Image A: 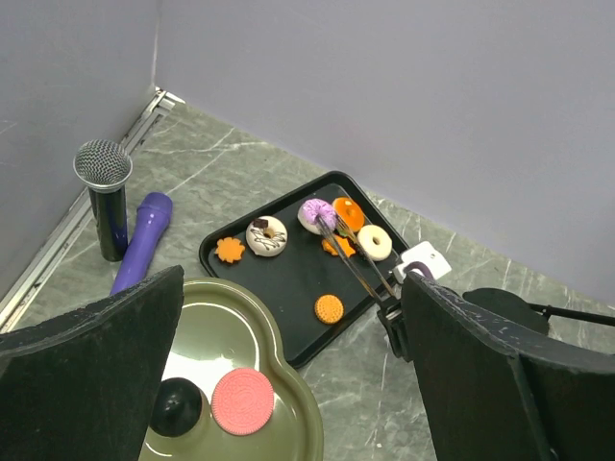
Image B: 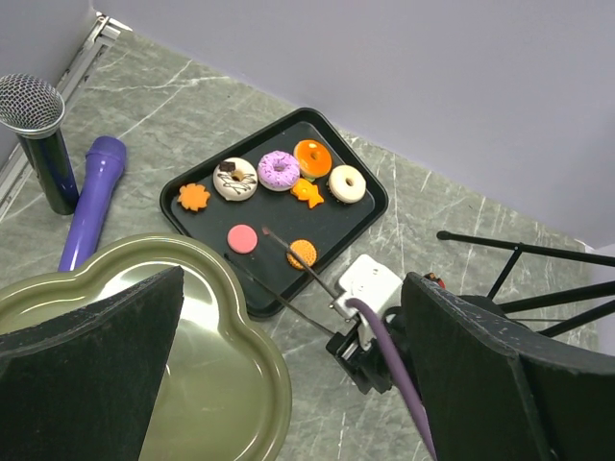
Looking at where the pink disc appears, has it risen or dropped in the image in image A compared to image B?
Dropped
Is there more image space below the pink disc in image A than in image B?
No
